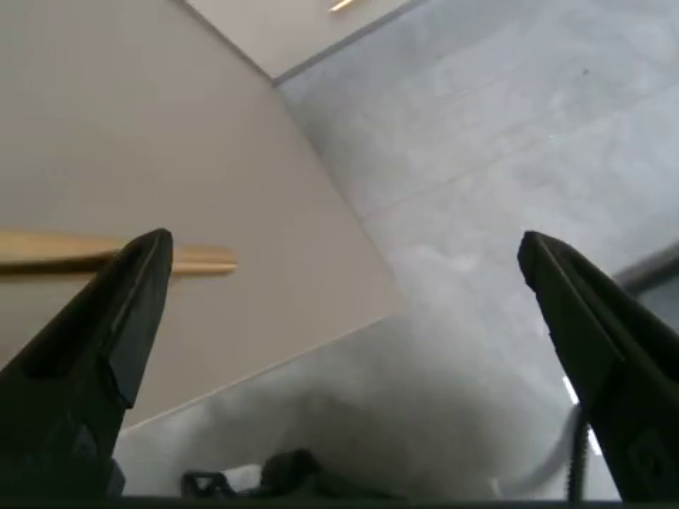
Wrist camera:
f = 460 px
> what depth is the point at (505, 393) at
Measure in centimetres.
about 66.3 cm
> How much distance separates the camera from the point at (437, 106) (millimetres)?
about 712 mm
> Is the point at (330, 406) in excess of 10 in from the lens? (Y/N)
Y
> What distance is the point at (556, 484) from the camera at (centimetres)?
about 63.8 cm
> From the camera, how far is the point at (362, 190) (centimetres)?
about 74.5 cm
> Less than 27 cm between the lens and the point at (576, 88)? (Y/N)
N
